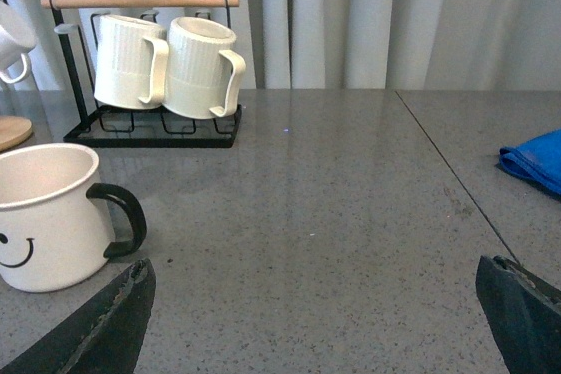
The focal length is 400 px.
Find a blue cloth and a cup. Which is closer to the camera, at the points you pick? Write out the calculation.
Blue cloth: at (552, 162), depth ~ 43.7 cm
Cup: at (34, 217), depth ~ 26.7 cm
Depths: 26.7 < 43.7
Closer: cup
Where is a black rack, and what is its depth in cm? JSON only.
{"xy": [150, 122], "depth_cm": 60.4}
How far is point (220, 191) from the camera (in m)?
0.437
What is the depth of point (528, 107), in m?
0.648
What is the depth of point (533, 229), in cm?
37.0
